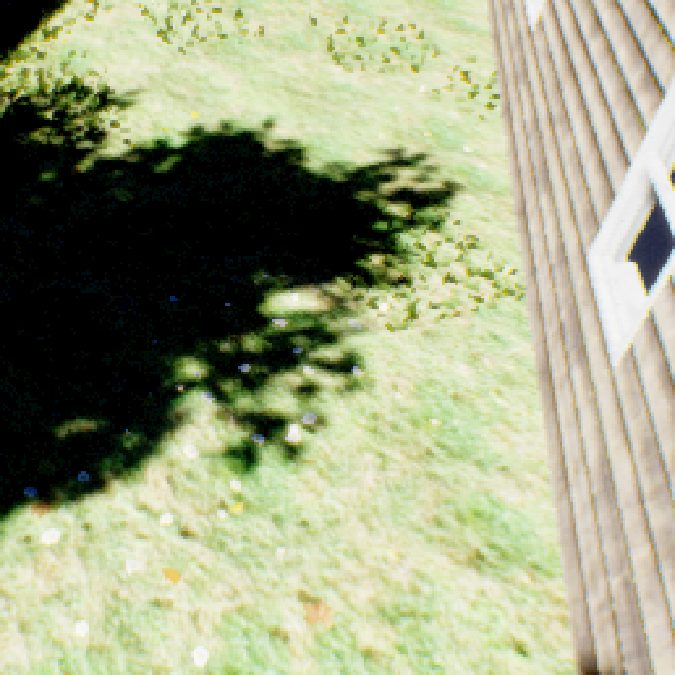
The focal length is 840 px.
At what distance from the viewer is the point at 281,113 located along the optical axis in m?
8.41

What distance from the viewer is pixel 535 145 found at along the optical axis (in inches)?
300

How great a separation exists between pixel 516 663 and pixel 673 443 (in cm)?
140

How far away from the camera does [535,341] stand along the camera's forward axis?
6454 millimetres

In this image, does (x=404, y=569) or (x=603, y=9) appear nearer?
(x=404, y=569)

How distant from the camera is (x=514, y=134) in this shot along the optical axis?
8515mm

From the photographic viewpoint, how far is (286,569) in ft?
15.3

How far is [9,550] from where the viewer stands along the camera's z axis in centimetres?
430

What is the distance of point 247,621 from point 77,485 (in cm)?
120

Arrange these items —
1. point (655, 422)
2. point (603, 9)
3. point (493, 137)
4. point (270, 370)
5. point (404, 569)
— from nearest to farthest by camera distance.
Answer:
1. point (655, 422)
2. point (404, 569)
3. point (270, 370)
4. point (603, 9)
5. point (493, 137)

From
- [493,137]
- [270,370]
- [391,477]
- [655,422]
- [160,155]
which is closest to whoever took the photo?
[655,422]

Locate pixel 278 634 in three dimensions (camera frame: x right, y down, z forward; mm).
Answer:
(-331, 1460, 4376)

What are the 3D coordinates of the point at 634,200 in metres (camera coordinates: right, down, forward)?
(1.72, -0.85, 5.29)

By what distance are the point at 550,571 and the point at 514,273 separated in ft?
9.10

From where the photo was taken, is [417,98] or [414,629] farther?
[417,98]

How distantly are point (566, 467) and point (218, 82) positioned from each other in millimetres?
5457

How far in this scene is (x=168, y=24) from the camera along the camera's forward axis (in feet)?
31.3

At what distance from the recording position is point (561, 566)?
5120 millimetres

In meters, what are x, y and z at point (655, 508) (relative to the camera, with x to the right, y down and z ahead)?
(1.38, 0.74, 4.17)

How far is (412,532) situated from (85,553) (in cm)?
184

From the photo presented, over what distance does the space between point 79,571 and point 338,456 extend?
1.72m

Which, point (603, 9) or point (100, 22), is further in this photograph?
point (100, 22)

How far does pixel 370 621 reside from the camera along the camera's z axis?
15.0ft
